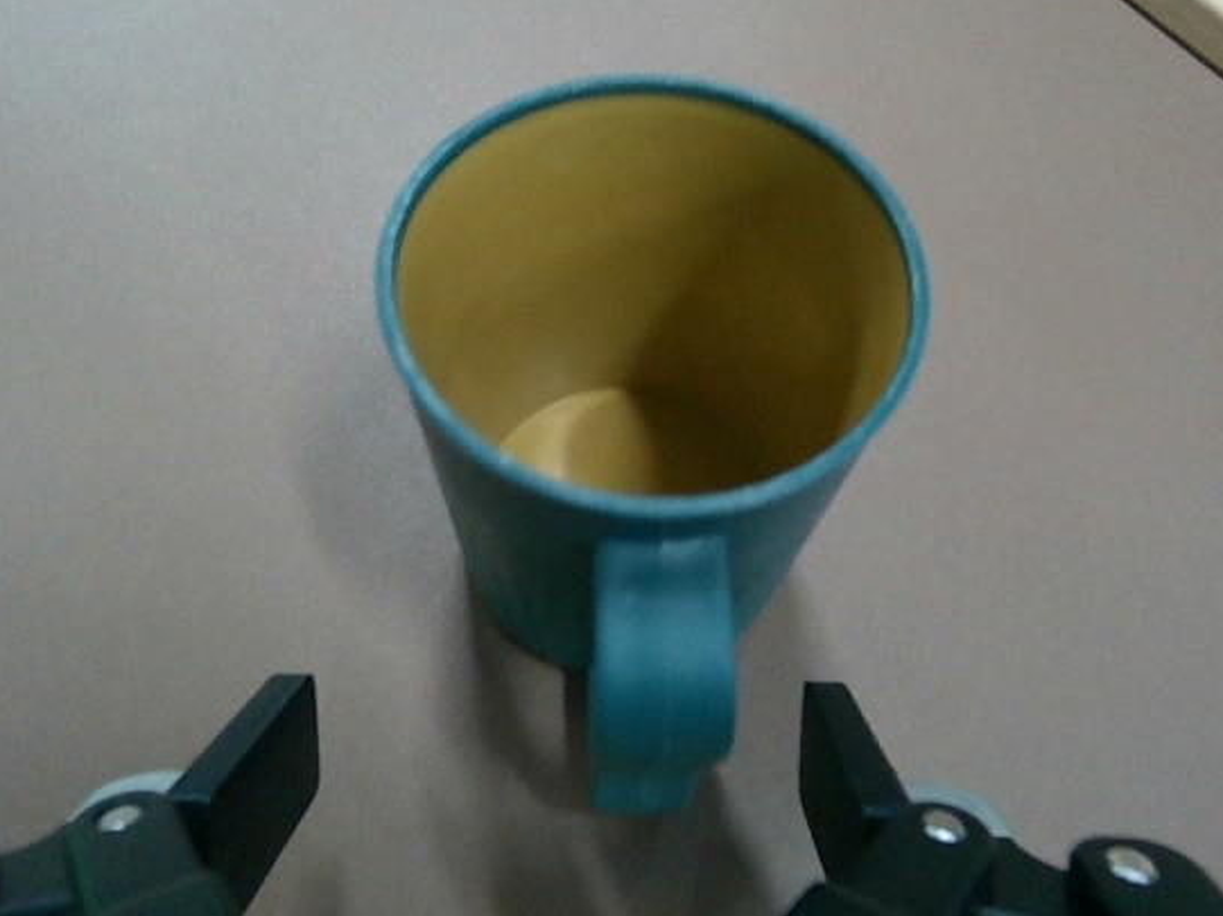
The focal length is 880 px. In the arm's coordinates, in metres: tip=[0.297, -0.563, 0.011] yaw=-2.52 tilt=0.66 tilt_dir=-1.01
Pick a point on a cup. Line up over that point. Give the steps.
Cup: at (656, 290)
Going straight down, the gripper lands at: (562, 754)
Gap right in the image ~ 0.020 m
Gap up in the image ~ 0.089 m
Image right, in the arm's axes = (cos(yaw), sin(yaw)) = (cos(-2.52), sin(-2.52)) = (-0.813, -0.582)
Image up, in the arm's axes = (-sin(yaw), cos(yaw)) = (0.582, -0.813)
Move = gap right * image right + gap up * image up = 0.020 * (-0.813, -0.582) + 0.089 * (0.582, -0.813) = (0.036, -0.084) m
Target = tip + move = (0.297, -0.563) + (0.036, -0.084) = (0.333, -0.647) m
Distance to move = sqrt(0.036**2 + (-0.084)**2) = 0.091 m
Lined up before moving (within 0.02 m)? 0.091 >= 0.02, so no
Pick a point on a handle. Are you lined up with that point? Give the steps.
Handle: at (661, 675)
Going straight down, the gripper lands at: (562, 754)
Gap right in the image ~ 0.015 m
Gap up in the image ~ -0.005 m (measured in the arm's xy plane; from this camera angle, the point appears above the landing spot)
Image right, in the arm's axes = (cos(yaw), sin(yaw)) = (cos(-2.52), sin(-2.52)) = (-0.813, -0.582)
Image up, in the arm's axes = (-sin(yaw), cos(yaw)) = (0.582, -0.813)
Move = gap right * image right + gap up * image up = 0.015 * (-0.813, -0.582) + (-0.005) * (0.582, -0.813) = (-0.015, -0.005) m
Target = tip + move = (0.297, -0.563) + (-0.015, -0.005) = (0.282, -0.568) m
Distance to move = sqrt((-0.015)**2 + (-0.005)**2) = 0.016 m
Lined up (within 0.02 m)? 0.016 < 0.02, so yes
